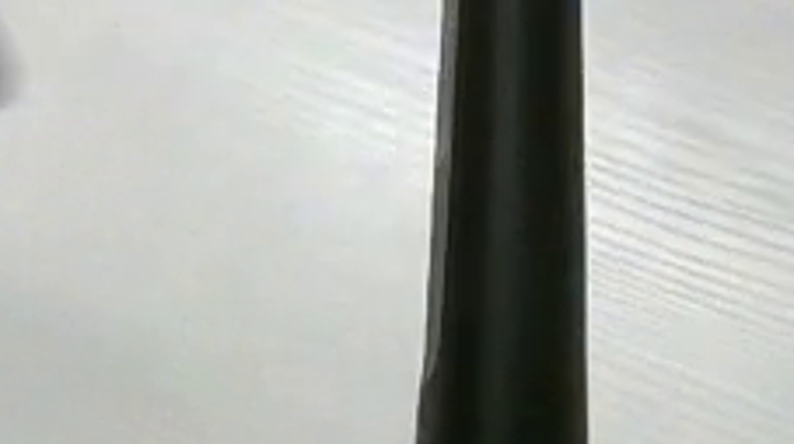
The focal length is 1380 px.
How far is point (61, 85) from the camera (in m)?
0.419
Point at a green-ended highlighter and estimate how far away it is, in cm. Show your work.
Position in the image: (501, 375)
Opposite edges: (428, 326), (582, 326)
Apparent size = 582 - 428 = 154 px
Real size ~ 1.5 cm
Distance = focal length * real size / apparent size = 1380 * 1.5 / 154 = 13.4 cm
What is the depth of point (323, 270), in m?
0.382
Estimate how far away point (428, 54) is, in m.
0.393
